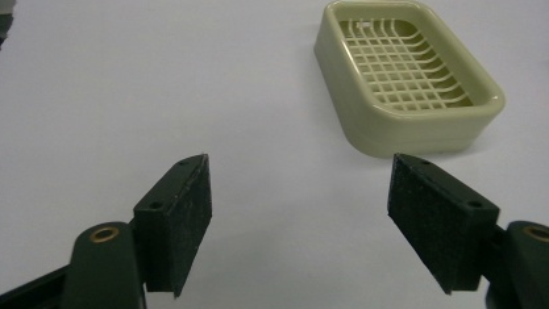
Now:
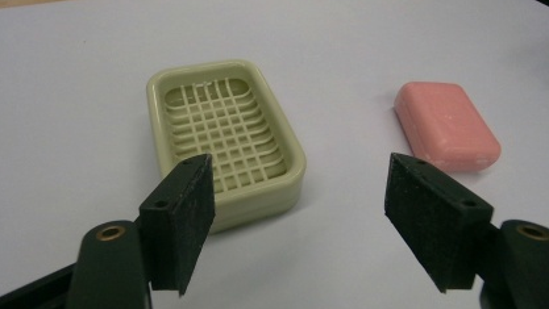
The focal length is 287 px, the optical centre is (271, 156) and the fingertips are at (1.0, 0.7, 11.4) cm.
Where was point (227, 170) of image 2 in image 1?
[405, 99]
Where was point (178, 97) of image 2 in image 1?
[346, 31]
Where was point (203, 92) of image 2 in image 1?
[368, 29]
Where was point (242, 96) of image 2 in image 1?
[409, 38]
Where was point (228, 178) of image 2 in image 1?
[409, 105]
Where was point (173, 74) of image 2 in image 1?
[346, 4]
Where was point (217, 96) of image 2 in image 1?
[384, 35]
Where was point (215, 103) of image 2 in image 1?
[382, 40]
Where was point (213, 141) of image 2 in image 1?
[389, 72]
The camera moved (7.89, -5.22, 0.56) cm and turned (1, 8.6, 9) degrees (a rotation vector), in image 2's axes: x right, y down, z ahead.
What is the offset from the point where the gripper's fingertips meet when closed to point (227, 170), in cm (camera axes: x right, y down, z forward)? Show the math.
Same point in image 1: (405, 99)
Lens distortion: small
Corrected for the turn = (405, 99) rotated by (-1, -8.6, -9) degrees = (346, 91)
Disparity in x = 346 - 227 = 119 px
Pixels from centre = 346 - 271 = 75 px
Depth = (focal length · move right - pixels from centre · move ahead) / disparity = (287 · 7.89 - 75 · 0.56) / 119 = (2264.43 - 42) / 119 = 2222.43 / 119 = 18.7 cm
Right of the camera = (x - centre x) · depth / focal length = (227 - 271) · 18.7 / 287 = -2.9 cm
Down from the camera = (y - centre y) · depth / focal length = (170 - 156) · 18.7 / 287 = 0.9 cm
From the fingertips = (right, down, depth) - fingertips = (-2.9, 0.9, 18.7) - (1.0, 0.7, 11.4) = (-3.9, 0.2, 7.3) cm
If I closed now, would that point be between the fingertips? no
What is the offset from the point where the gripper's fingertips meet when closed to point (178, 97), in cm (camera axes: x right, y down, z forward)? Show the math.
Same point in image 1: (346, 31)
Lens distortion: small
Corrected for the turn = (346, 31) rotated by (-1, -8.6, -9) degrees = (282, 33)
Disparity in x = 282 - 178 = 104 px
Pixels from centre = 282 - 271 = 11 px
Depth = (focal length · move right - pixels from centre · move ahead) / disparity = (287 · 7.89 - 11 · 0.56) / 104 = (2264.43 - 6.16) / 104 = 2258.27 / 104 = 21.7 cm
Right of the camera = (x - centre x) · depth / focal length = (178 - 271) · 21.7 / 287 = -7.0 cm
Down from the camera = (y - centre y) · depth / focal length = (97 - 156) · 21.7 / 287 = -4.5 cm
From the fingertips = (right, down, depth) - fingertips = (-7.0, -4.5, 21.7) - (1.0, 0.7, 11.4) = (-8.0, -5.2, 10.3) cm
If I closed now, would that point be between the fingertips? no
